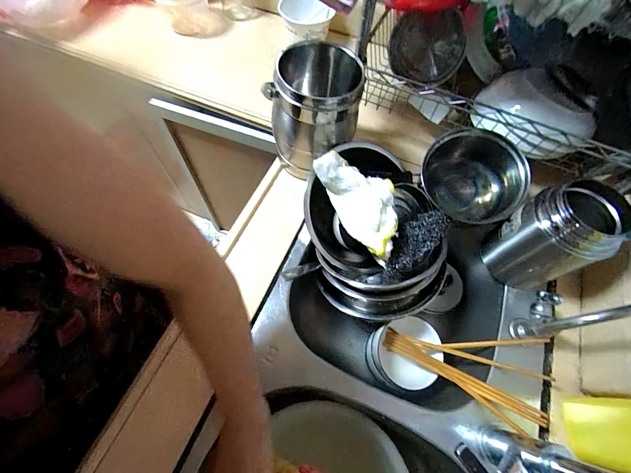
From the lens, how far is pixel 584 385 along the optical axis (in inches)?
16.00

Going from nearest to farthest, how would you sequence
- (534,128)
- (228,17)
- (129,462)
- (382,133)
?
(129,462) → (534,128) → (382,133) → (228,17)

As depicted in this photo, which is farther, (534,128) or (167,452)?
(534,128)

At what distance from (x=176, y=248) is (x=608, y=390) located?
54.3cm

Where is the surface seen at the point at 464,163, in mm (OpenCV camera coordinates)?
(269, -133, 530)

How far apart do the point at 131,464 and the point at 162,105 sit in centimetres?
67.3

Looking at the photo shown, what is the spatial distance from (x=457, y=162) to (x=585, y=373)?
0.370 meters

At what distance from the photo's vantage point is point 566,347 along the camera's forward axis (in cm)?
43.4

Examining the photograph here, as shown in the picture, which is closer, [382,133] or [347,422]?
[347,422]

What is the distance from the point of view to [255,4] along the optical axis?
0.769m

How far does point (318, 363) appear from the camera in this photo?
425 mm

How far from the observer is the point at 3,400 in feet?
0.620

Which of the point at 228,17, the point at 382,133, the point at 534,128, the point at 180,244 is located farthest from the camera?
the point at 228,17

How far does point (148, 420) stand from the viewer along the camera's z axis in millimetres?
383

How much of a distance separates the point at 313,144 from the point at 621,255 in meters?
0.502

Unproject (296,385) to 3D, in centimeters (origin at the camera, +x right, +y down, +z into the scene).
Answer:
(-2.6, 20.7, 40.6)

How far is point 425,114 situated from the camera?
0.526 metres

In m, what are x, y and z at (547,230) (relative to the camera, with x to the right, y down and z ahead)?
(0.320, -0.009, 0.404)

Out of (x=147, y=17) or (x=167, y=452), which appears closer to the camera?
(x=167, y=452)

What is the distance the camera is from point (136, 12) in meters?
0.770

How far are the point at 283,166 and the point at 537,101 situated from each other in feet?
1.480

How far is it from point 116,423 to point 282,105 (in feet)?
1.580

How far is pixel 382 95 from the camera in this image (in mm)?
577
